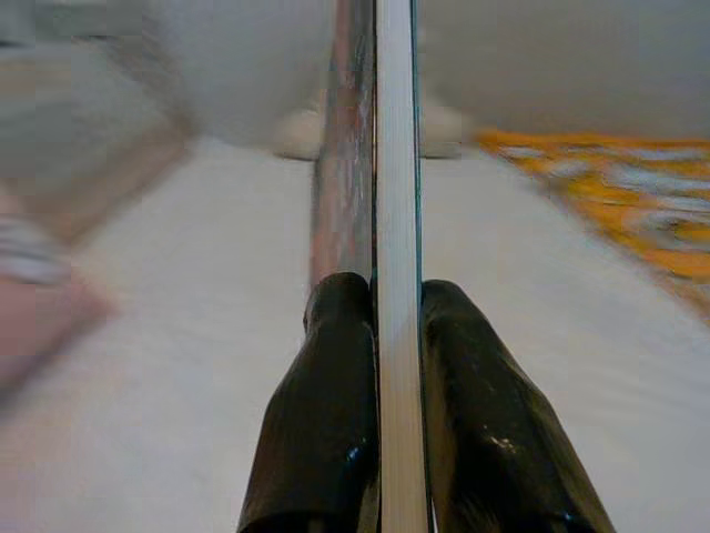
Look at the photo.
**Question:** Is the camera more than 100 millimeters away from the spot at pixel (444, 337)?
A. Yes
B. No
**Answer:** B.

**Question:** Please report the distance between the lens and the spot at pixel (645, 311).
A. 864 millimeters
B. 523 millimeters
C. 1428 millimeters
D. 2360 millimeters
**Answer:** B.

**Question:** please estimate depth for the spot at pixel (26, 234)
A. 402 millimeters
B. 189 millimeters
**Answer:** A.

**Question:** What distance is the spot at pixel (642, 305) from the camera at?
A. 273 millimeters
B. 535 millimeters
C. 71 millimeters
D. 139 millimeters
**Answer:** B.

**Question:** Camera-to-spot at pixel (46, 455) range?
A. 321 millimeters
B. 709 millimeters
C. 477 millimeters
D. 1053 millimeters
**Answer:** A.

